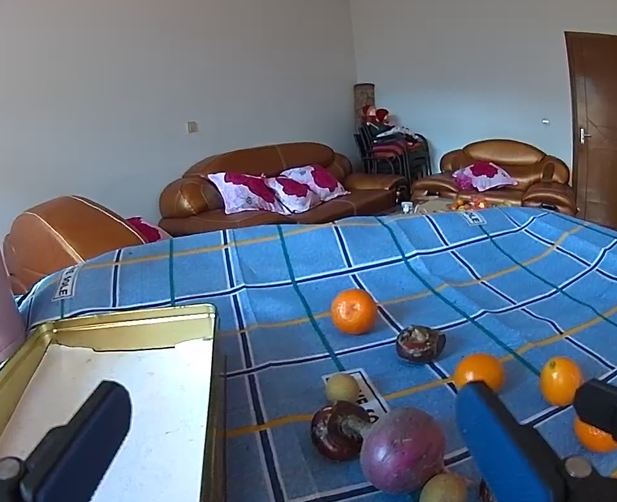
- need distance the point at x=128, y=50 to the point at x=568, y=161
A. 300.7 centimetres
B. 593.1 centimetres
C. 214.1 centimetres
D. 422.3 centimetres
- D.
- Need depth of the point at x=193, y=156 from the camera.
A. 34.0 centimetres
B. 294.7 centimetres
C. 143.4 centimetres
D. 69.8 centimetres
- B.
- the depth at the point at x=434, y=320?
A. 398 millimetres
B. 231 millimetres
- A.
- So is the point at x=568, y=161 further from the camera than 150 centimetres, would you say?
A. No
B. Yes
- B.
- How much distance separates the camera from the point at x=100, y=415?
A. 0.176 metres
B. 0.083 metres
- B.
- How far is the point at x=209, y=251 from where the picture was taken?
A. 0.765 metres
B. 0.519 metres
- B.
